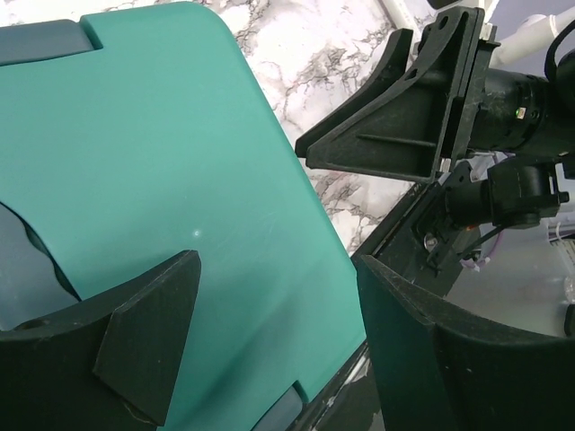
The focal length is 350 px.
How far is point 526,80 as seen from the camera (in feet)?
0.770

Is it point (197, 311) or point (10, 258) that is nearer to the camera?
point (10, 258)

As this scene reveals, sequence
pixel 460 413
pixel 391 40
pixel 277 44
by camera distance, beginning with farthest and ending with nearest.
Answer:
pixel 277 44, pixel 391 40, pixel 460 413

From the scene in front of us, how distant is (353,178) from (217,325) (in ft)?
1.051

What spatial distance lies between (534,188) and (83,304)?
18.71 inches

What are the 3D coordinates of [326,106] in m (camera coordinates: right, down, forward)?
(0.045, -0.140, 0.433)

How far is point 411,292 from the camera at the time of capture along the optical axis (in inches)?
3.90

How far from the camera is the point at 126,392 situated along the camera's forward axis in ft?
0.283

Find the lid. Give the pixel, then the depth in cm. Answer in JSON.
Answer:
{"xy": [163, 162], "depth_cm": 15.3}

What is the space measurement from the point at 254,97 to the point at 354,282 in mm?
118

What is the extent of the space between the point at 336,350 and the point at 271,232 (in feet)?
0.243

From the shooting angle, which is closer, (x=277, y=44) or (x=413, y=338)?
(x=413, y=338)

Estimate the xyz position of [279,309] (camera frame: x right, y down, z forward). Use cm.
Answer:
(-0.5, 4.4, 17.4)

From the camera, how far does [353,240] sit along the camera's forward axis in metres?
0.422

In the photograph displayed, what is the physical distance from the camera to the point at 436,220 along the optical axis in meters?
0.505

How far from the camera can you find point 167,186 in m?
0.153

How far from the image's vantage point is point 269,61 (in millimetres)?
393

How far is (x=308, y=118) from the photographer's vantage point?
41.3cm
